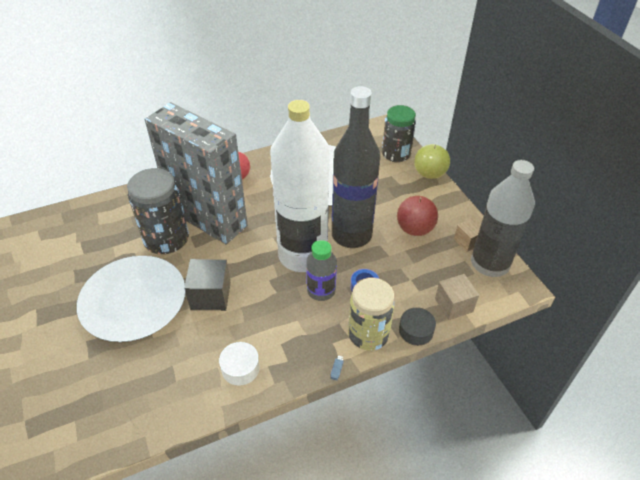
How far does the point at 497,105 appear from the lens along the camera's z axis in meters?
1.25

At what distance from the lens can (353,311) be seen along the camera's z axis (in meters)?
0.85

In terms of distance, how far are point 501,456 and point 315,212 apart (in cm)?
93.1

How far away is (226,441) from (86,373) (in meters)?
0.70

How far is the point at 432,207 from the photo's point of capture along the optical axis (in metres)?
1.03

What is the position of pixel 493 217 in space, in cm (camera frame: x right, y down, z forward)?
(27.3, -3.5, 91.4)

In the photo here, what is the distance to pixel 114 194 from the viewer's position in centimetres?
113.6

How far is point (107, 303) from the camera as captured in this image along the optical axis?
956 millimetres

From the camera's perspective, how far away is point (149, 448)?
797mm

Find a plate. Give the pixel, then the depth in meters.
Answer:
[130,298], 0.963 meters

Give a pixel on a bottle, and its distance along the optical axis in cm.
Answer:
(321, 271), 90.9 cm

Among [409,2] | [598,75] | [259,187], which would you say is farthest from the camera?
[409,2]

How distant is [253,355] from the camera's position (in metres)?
0.86

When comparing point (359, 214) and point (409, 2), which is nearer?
point (359, 214)

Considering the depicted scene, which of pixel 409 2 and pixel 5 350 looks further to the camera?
pixel 409 2

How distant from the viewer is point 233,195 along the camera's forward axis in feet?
3.26

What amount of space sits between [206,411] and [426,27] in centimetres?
257.0

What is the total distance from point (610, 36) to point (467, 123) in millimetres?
458

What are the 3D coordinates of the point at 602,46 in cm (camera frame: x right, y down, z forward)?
(46.4, -31.8, 95.4)
